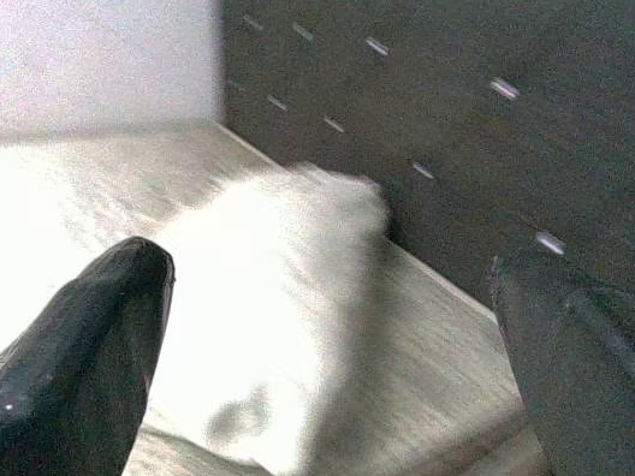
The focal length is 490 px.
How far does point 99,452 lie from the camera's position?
0.067 metres

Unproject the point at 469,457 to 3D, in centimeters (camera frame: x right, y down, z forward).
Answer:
(16.3, 23.6, 52.8)

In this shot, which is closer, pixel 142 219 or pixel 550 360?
pixel 550 360

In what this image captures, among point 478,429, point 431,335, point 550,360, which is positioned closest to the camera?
point 550,360

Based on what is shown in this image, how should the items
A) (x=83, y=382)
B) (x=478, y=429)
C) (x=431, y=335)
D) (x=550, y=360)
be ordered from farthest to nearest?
(x=431, y=335) → (x=478, y=429) → (x=550, y=360) → (x=83, y=382)

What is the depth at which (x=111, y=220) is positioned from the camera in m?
0.922

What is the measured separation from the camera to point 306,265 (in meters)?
0.564

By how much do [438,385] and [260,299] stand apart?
0.257 meters

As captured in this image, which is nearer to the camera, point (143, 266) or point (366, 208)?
point (143, 266)

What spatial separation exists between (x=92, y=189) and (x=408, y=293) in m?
0.698

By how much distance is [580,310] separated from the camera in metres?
0.075

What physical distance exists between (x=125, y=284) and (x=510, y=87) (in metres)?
0.657

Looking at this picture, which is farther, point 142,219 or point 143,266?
point 142,219

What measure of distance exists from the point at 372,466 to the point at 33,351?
49.9cm

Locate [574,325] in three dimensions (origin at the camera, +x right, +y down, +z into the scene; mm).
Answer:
(39, 13, 75)

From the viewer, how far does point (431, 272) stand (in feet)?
2.604

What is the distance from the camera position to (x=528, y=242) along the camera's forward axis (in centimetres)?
65.9

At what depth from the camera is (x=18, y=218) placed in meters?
0.898

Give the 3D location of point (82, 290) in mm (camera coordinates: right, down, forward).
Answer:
(-36, 8, 73)

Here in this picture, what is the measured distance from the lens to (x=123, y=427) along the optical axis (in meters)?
0.075

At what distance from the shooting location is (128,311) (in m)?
0.074

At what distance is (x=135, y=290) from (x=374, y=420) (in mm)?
518
